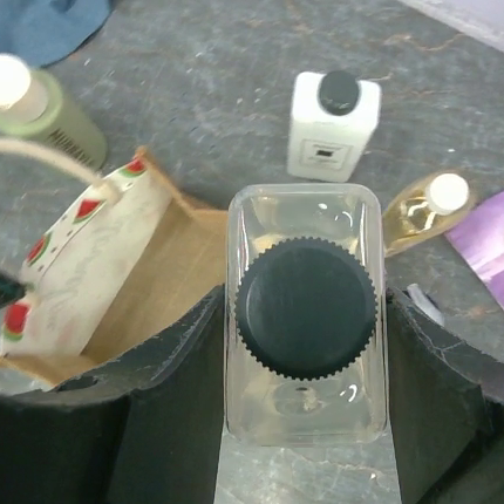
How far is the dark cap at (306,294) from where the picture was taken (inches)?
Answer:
4.7 in
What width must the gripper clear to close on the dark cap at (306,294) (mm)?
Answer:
37 mm
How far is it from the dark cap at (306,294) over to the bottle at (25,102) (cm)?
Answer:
38.7 cm
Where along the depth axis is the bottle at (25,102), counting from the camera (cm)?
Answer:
38.7 cm
